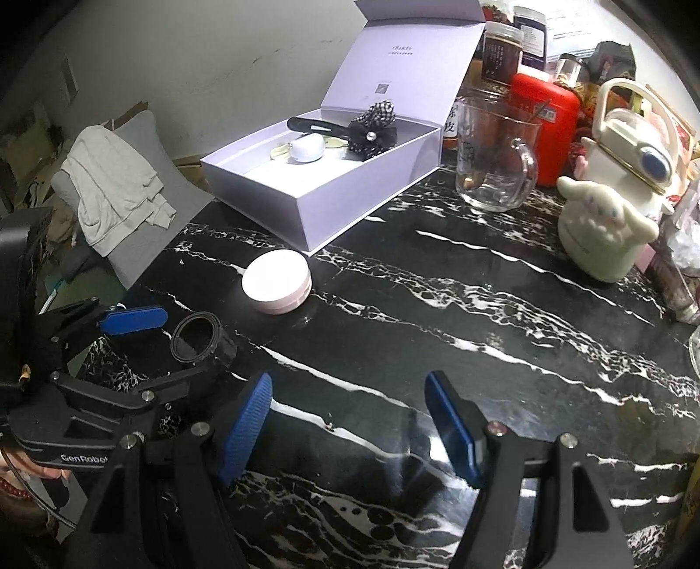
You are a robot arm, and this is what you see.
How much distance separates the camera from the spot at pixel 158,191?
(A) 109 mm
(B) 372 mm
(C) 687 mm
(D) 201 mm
(C) 687 mm
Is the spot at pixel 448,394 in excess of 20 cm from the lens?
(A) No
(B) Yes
(A) No
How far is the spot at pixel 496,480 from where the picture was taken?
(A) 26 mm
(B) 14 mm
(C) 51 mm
(C) 51 mm
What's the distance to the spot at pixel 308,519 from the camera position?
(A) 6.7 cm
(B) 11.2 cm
(B) 11.2 cm
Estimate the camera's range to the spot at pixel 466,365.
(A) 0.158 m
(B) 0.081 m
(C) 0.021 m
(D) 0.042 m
(A) 0.158 m
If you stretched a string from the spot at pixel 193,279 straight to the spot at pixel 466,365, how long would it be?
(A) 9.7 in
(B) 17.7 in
(A) 9.7 in
